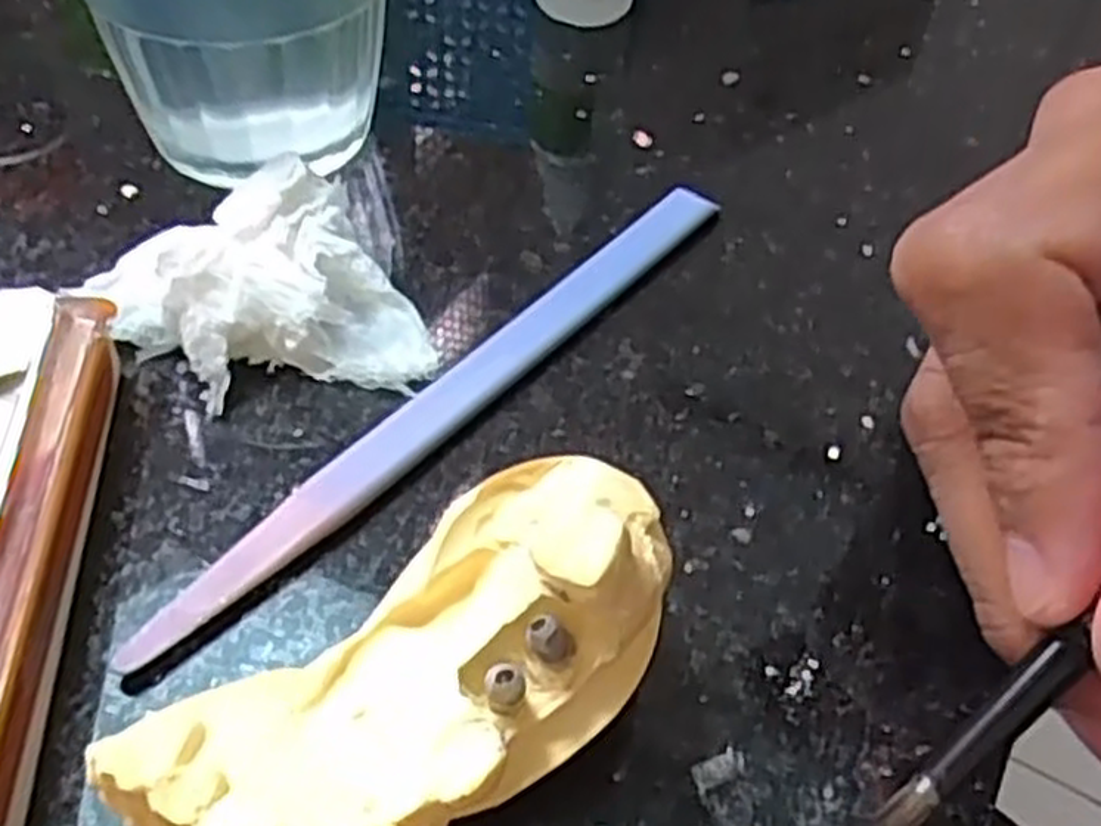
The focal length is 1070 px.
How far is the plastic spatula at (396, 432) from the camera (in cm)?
18.0
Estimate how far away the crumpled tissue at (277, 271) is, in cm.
18.0
